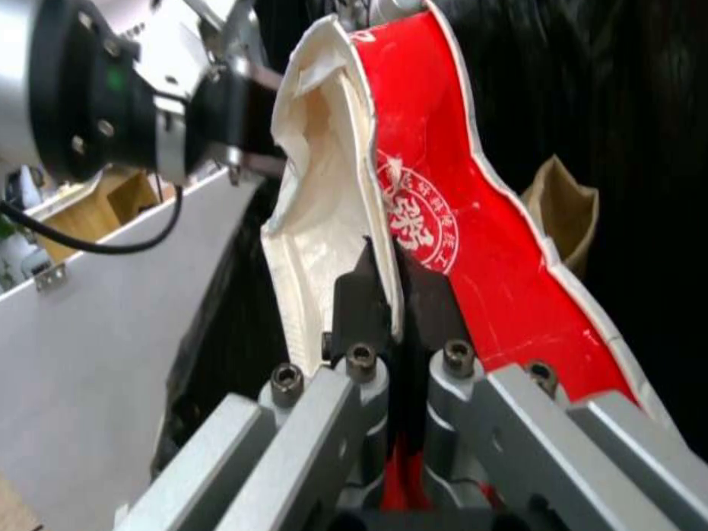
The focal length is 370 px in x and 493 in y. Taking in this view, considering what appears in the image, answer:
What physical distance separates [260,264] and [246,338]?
1.29 inches

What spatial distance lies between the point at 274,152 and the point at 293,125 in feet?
0.133

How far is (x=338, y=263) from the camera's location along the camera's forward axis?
154mm

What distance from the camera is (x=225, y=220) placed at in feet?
1.826

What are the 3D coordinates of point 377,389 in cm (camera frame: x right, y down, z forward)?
(0.5, 2.1, 8.6)

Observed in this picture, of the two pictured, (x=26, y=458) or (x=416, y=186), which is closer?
(x=416, y=186)

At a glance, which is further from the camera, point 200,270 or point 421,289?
point 200,270

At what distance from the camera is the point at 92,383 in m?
0.582

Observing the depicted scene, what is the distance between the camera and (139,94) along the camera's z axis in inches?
6.89

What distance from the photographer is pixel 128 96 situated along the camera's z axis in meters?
0.174

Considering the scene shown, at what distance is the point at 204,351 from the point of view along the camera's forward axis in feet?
0.621

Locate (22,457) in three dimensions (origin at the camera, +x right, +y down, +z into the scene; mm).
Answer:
(-513, 223, 569)

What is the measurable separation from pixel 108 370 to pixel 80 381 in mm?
40

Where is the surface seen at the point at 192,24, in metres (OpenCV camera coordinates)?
(-0.086, -0.096, 0.196)

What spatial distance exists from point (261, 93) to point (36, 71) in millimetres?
95

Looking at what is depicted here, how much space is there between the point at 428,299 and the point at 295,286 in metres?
0.064

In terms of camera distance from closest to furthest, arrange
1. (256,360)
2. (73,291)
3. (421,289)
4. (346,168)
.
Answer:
(421,289) → (346,168) → (256,360) → (73,291)

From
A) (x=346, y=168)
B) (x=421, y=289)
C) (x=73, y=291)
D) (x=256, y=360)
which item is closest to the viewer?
(x=421, y=289)

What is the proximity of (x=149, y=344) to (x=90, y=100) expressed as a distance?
0.493m

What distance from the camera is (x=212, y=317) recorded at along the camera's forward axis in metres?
0.196

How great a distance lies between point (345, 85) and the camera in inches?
5.35

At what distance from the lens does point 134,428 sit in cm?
61.7

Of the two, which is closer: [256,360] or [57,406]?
[256,360]
